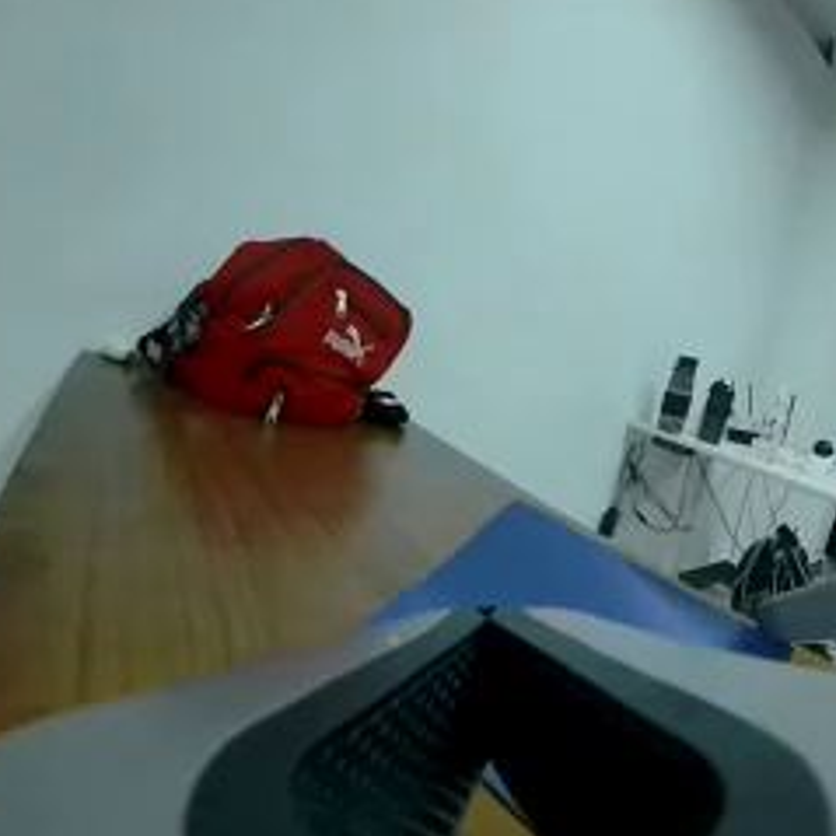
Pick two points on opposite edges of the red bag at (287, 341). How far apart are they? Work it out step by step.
Real size ≈ 31.0 cm
Edges: (210, 281), (362, 400)
Size in pixels = √((362 - 210)² + (400 - 281)²) = 193 px
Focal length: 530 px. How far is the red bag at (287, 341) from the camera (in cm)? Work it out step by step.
Distance = focal length · real size / size in pixels = 530 · 31.0 / 193 = 85.1 cm
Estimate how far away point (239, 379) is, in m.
0.749
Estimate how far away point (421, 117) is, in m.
1.072
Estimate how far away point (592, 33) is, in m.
1.279
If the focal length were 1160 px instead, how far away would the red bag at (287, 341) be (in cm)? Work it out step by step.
Distance = focal length · real size / size in pixels = 1160 · 31.0 / 193 = 186.3 cm
